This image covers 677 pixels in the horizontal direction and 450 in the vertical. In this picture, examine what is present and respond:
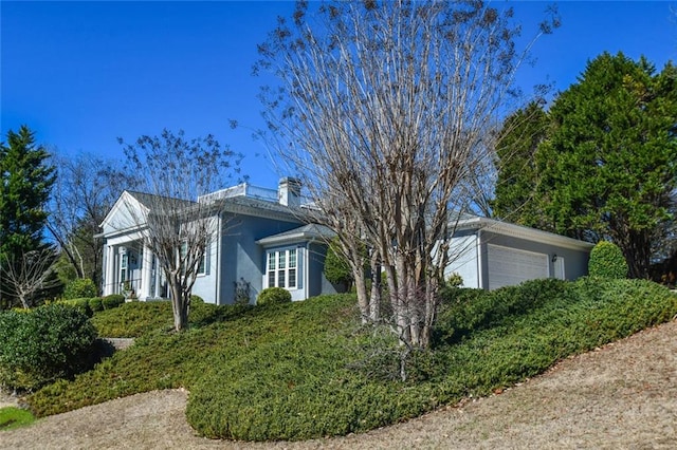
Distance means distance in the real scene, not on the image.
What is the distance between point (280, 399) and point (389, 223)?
295 cm

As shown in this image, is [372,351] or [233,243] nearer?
[372,351]

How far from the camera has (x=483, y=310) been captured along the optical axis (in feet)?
39.0

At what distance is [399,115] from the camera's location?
8938 millimetres

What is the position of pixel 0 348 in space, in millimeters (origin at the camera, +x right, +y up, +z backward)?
(-7381, -2691, -13812)

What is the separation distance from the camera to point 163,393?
11.6 meters

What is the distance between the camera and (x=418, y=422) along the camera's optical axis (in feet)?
25.5

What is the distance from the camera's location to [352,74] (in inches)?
370

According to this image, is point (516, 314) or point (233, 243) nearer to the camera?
point (516, 314)

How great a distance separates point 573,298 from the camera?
11586 millimetres

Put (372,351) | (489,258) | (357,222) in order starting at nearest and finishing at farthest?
(372,351) < (357,222) < (489,258)

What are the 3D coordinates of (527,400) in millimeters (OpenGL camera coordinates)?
(2336, -2179, -7824)

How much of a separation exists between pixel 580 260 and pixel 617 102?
6299 millimetres

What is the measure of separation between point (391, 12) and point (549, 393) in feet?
19.2

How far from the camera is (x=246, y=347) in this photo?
13000 millimetres

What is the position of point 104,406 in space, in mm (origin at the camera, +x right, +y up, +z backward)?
(-4266, -3303, -11516)

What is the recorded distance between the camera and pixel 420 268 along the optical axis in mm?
9492

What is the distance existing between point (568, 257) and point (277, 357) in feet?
51.8

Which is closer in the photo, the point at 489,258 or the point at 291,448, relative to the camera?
the point at 291,448

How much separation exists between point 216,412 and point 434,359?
311 centimetres

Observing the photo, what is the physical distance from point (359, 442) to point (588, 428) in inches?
99.8

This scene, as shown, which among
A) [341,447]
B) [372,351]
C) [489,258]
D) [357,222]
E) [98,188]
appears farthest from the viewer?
[98,188]

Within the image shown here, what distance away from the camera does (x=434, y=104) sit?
9172mm
